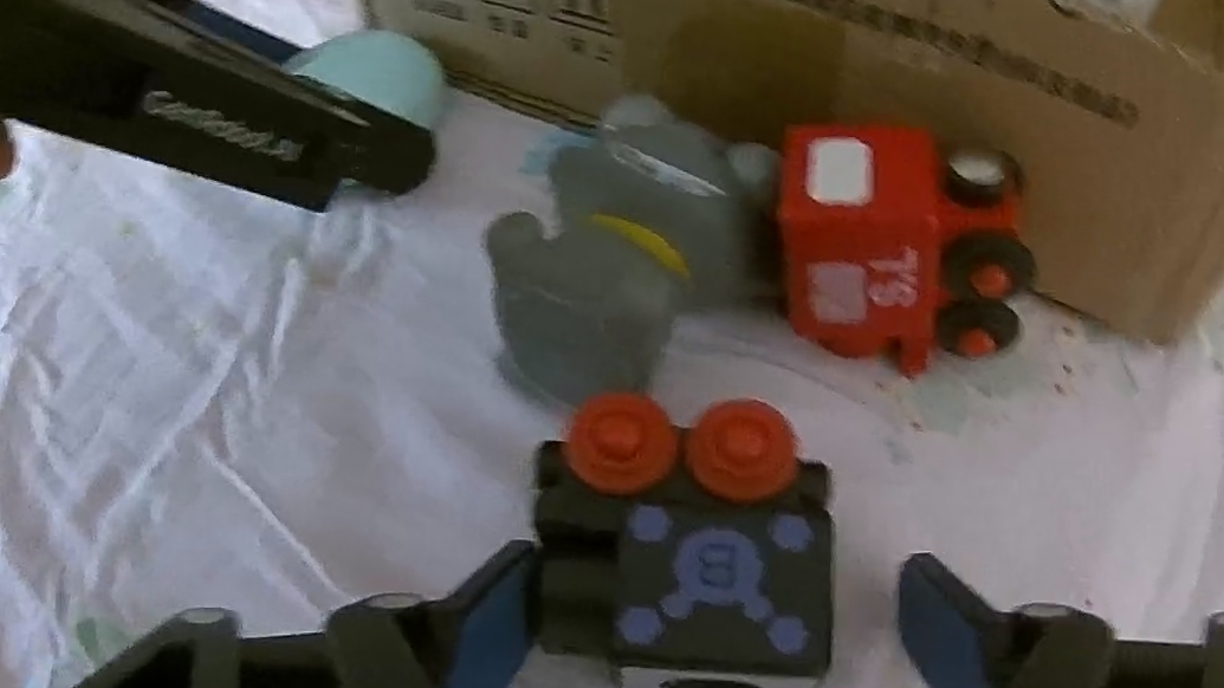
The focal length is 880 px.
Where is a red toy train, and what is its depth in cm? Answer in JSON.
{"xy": [901, 247], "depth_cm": 15.9}
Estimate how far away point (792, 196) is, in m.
0.160
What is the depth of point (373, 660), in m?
0.080
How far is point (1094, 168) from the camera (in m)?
0.167
